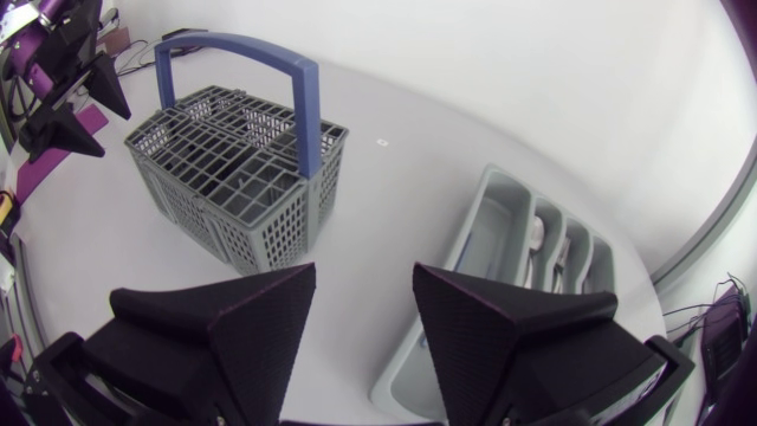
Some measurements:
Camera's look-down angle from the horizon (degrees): 49°
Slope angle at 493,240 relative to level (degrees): 2°
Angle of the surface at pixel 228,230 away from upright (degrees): 2°
